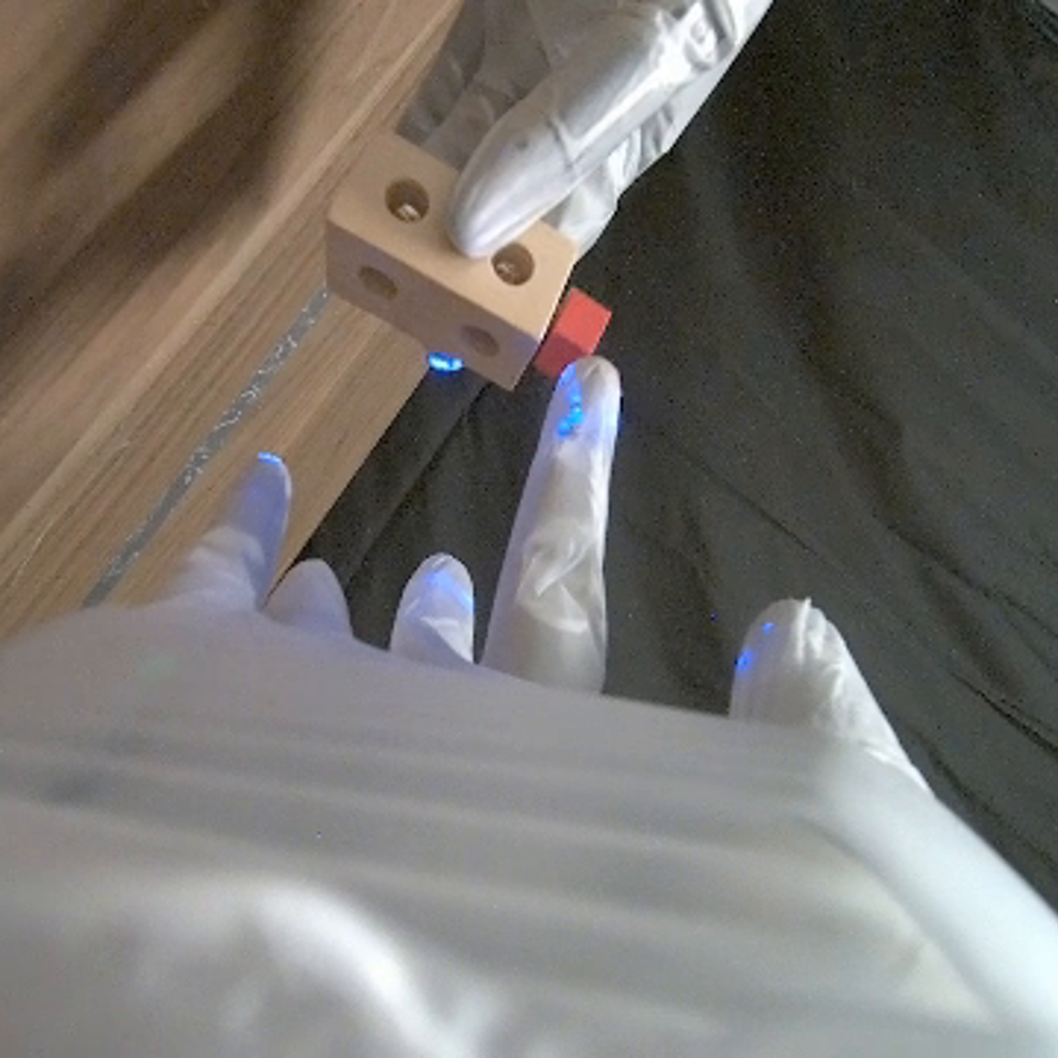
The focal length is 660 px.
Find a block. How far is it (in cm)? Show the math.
Pixel: (474, 307)
Edges: (337, 196), (549, 323)
Apparent size = √((549 − 337)² + (323 − 196)²) = 247 px
Actual size ≈ 5.9 cm
Depth = focal length × actual size ÷ apparent size = 660 × 5.9 ÷ 247 = 15.8 cm
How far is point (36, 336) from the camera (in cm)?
22.0
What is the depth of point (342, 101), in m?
0.30
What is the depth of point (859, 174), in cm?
75.5
